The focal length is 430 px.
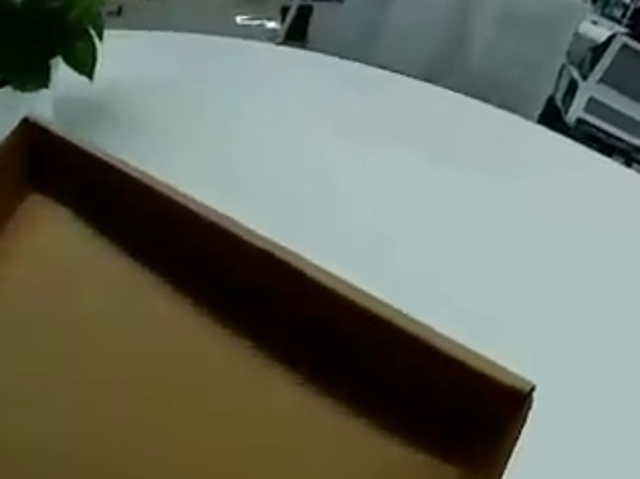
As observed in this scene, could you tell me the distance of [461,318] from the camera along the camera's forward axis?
0.340 metres

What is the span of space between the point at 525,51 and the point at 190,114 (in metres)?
0.598

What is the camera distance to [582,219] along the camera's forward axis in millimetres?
467

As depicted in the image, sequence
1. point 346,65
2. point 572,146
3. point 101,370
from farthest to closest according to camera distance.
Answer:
point 346,65, point 572,146, point 101,370

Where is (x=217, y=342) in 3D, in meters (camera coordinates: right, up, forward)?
(-0.039, -0.035, 0.150)

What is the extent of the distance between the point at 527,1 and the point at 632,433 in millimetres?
766

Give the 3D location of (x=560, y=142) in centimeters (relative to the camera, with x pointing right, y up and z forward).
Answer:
(39.1, 18.2, 62.8)

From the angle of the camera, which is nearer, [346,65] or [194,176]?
[194,176]

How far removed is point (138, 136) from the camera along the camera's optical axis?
0.540 meters

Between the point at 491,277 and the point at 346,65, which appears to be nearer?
the point at 491,277

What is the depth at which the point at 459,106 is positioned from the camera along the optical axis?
0.667 meters

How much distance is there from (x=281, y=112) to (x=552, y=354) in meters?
0.469

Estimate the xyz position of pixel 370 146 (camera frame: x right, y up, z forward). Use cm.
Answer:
(6.0, 11.9, 53.5)

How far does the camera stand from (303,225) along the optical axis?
415 millimetres

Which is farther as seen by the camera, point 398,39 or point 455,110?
point 398,39

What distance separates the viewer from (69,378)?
147mm

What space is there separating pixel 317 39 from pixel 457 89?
2748mm

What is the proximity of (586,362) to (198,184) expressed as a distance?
431mm

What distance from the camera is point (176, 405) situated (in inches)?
5.41

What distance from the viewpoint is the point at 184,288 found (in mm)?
163

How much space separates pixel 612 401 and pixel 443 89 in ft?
1.961

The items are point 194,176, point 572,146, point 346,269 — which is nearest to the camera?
point 346,269

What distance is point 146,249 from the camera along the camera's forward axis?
17.6 centimetres
